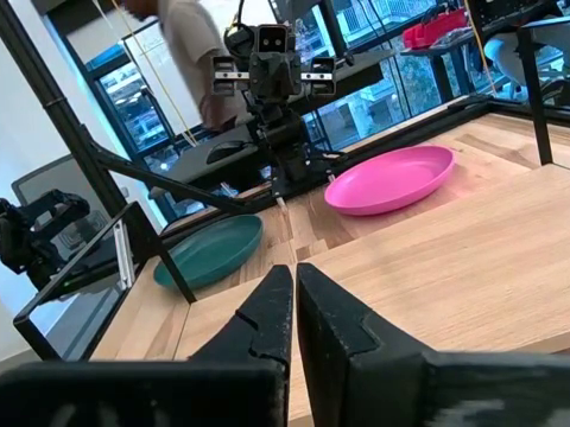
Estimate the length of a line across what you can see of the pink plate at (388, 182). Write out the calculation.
True size ~ 19.2 cm
Edge pixels: (326, 202), (452, 160)
Size in pixels = sqrt((452 - 326)**2 + (202 - 160)**2) = 133 px
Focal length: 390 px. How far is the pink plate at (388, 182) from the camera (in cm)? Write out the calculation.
Depth = focal length * true size / size in pixels = 390 * 19.2 / 133 = 56.3 cm
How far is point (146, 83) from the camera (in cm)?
336.5
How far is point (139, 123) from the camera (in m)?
3.550
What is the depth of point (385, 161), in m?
0.671
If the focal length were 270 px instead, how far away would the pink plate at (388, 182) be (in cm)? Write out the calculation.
Depth = focal length * true size / size in pixels = 270 * 19.2 / 133 = 39.0 cm
